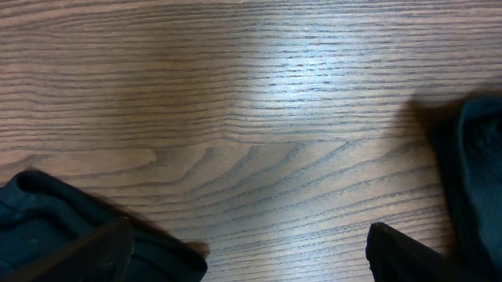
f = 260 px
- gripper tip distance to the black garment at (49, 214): 16 centimetres
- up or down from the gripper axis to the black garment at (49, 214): down
